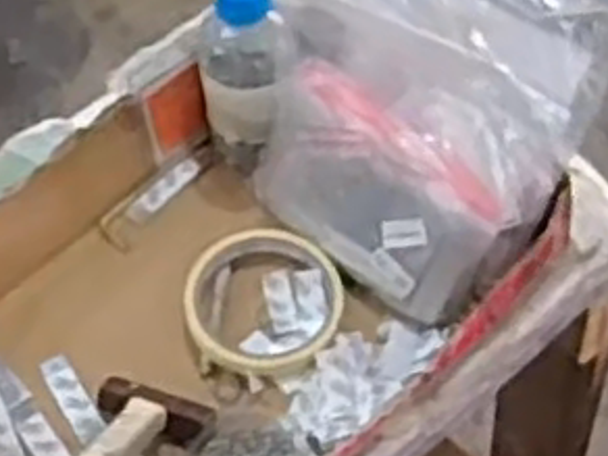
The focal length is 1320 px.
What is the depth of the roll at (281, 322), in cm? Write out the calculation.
Edge pixels: (181, 305), (345, 305)
Real span ≈ 9.5 cm
Apparent span = 345 - 181 = 164 px
Depth = focal length × real span / apparent span = 1320 × 9.5 / 164 = 76.5 cm
